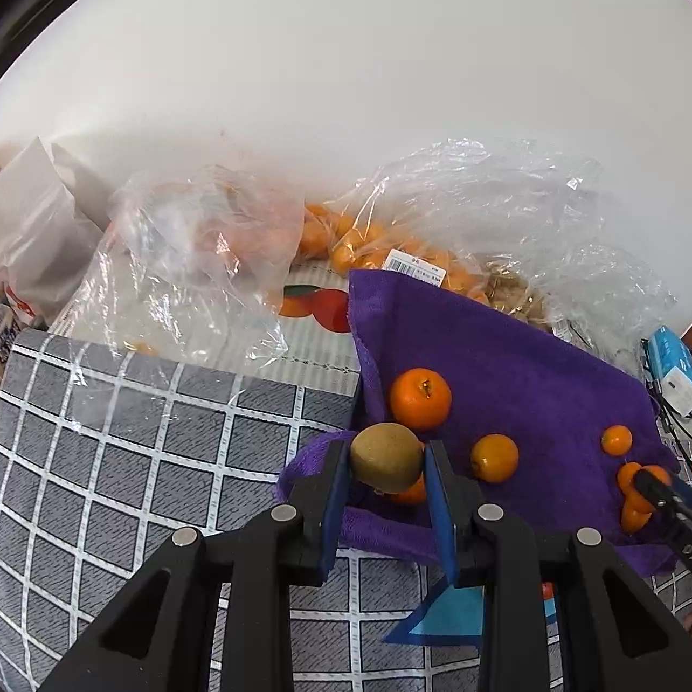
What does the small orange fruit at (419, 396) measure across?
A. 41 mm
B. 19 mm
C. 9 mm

A. 41 mm

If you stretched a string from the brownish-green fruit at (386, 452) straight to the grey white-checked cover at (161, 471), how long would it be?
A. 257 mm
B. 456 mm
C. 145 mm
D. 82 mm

C. 145 mm

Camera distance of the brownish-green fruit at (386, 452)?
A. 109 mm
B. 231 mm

A. 109 mm

